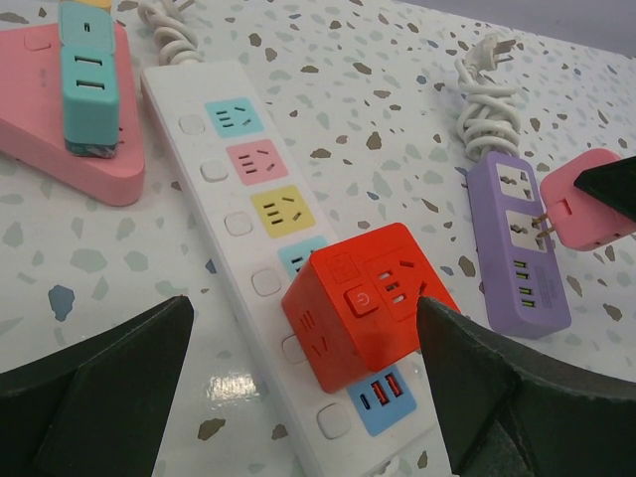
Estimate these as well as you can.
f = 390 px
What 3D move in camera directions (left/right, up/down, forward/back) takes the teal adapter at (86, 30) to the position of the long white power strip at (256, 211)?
Right by 9.4 cm, down by 10.2 cm, forward by 2.6 cm.
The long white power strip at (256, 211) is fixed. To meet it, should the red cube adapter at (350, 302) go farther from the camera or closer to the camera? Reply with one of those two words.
Farther.
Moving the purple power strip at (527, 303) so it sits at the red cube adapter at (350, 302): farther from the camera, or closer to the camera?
Closer.
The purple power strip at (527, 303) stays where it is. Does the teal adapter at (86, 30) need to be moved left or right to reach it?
Right.
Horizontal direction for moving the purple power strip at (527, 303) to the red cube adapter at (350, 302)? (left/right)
Left.
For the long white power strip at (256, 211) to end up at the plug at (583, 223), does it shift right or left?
Right.
